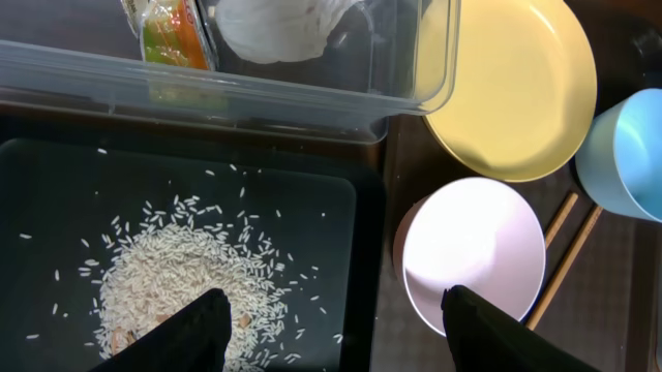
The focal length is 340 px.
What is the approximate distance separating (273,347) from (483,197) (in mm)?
199

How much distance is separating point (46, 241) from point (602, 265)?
1.552ft

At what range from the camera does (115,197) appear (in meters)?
0.231

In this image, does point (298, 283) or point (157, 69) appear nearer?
point (157, 69)

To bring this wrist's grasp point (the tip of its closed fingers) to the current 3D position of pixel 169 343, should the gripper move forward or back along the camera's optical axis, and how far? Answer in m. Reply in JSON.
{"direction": "back", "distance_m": 0.032}

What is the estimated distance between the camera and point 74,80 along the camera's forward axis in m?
0.207

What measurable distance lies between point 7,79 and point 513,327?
293 millimetres

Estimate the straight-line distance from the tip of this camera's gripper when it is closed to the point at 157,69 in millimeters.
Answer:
125

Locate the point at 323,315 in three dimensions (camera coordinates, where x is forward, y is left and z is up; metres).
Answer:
(0.263, 0.008, -0.101)

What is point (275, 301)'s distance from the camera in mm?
254

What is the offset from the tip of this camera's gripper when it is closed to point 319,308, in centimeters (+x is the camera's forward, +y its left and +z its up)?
(16.7, 1.0, -6.2)

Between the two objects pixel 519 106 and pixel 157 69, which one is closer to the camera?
pixel 157 69

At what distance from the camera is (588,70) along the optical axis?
0.309m

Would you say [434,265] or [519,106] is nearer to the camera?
[434,265]

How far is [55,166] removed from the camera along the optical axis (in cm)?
22.3

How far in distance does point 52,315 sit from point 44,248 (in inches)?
1.76

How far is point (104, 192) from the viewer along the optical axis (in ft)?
0.752

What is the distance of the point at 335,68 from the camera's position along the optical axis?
0.272 meters

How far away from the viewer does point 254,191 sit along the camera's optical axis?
253 millimetres

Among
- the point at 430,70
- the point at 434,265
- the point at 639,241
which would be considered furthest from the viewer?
the point at 639,241

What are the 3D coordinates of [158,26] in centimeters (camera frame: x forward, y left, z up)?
(21.7, 11.4, 10.4)

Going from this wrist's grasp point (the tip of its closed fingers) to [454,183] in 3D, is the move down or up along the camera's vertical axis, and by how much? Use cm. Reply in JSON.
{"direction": "up", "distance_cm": 3.6}

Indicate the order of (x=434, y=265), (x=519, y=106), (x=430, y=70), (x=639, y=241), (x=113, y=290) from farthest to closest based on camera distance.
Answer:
(x=639, y=241) → (x=519, y=106) → (x=434, y=265) → (x=113, y=290) → (x=430, y=70)

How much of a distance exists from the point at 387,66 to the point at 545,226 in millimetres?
212

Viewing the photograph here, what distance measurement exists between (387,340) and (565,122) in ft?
0.848

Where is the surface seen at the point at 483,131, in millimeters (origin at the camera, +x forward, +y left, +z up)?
(301, -135, 49)

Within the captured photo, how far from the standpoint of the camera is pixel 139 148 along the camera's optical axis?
0.234m
